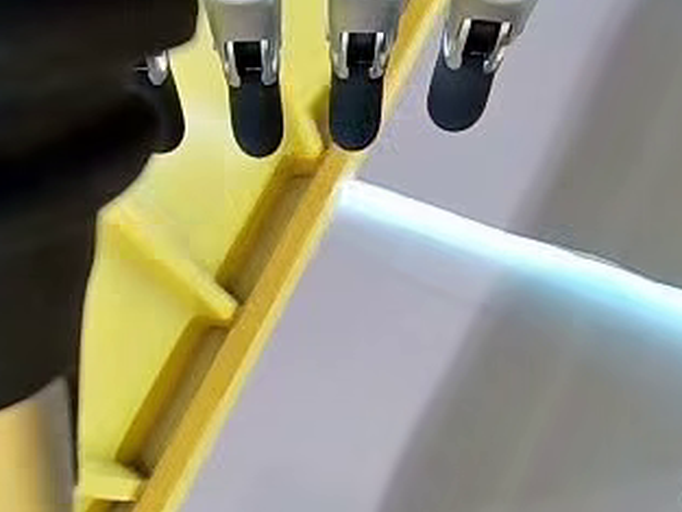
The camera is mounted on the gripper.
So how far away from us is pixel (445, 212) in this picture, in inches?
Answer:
Depth: 30.4 in.
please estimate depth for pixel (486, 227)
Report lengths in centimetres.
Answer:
Pixel (486, 227) sits about 75.2 cm away.
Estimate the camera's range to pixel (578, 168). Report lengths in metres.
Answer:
Depth: 0.755 m.
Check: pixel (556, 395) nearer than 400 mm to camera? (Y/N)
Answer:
N
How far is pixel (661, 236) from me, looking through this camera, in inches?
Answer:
That's 27.8 in.
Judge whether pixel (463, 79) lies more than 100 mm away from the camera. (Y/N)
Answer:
Y
